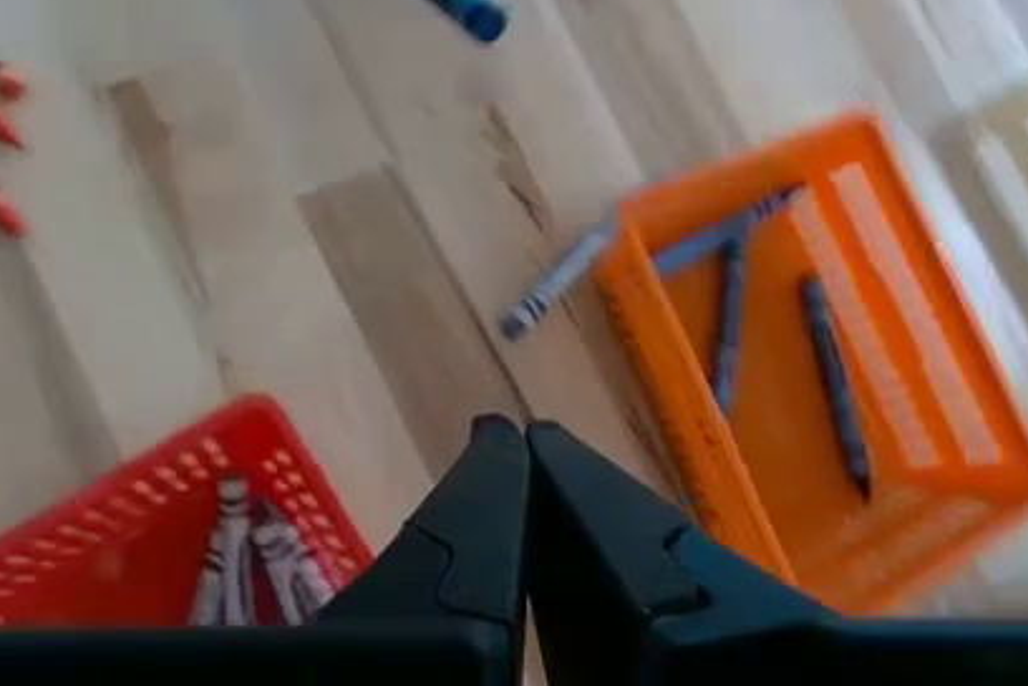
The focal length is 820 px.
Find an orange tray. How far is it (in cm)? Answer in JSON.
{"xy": [860, 551], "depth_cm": 29.0}
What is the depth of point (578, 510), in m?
0.08
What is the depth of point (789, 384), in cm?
32.4
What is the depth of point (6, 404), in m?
0.26
